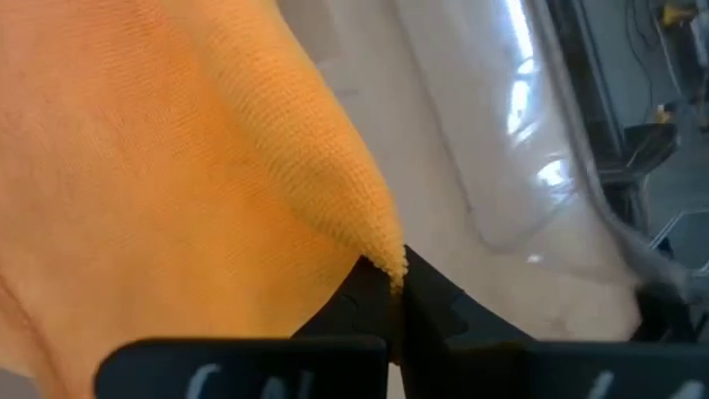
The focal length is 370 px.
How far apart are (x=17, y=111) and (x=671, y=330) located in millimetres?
498

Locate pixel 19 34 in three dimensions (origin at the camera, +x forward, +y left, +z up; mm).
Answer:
(129, 119, 58)

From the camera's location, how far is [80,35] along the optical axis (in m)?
0.14

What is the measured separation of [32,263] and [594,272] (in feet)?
1.26

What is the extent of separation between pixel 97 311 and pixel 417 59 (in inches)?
8.21

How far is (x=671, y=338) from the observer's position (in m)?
0.34

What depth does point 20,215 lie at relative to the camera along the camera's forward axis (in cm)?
12.9

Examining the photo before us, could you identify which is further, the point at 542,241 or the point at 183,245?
the point at 542,241

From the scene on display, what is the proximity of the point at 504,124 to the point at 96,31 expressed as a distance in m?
0.24

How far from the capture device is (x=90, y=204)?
0.450 ft

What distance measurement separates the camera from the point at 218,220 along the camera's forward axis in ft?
0.48

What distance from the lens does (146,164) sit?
14.3 cm

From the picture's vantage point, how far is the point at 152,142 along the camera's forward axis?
0.474 feet

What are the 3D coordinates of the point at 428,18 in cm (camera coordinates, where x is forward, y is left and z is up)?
(23.3, -4.7, 11.5)

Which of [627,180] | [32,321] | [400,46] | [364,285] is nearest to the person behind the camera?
[364,285]

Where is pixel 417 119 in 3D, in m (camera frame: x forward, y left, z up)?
(0.227, -0.038, 0.049)

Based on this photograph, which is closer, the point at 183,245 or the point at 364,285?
the point at 364,285

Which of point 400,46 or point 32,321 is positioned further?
point 400,46

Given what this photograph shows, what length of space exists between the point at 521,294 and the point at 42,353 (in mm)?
278

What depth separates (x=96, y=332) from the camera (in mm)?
137

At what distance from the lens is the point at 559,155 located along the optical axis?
30.0 cm

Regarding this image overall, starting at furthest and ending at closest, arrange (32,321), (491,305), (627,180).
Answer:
1. (627,180)
2. (491,305)
3. (32,321)

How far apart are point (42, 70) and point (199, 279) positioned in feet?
0.31
